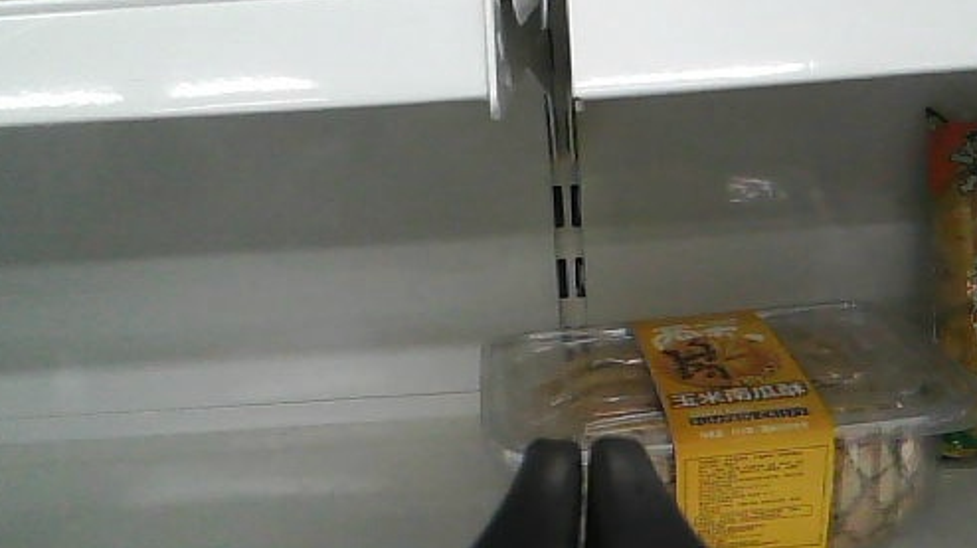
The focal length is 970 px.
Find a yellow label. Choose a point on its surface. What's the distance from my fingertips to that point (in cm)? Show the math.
Where the fingertips would meet: at (590, 509), depth ≈ 12.0 cm
Yellow label: at (752, 426), depth ≈ 44.1 cm
Ahead = object depth - fingertip depth = 44.1 - 12.0 = 32.1 cm
Right of the fingertips ≈ 7.3 cm
Down from the fingertips ≈ 4.2 cm
Distance = √(ahead² + right² + down²) = √(32.1² + 7.3² + 4.2²) = 33.2 cm
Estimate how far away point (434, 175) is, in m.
0.620
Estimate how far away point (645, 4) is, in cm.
22.5
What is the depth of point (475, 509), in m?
0.562
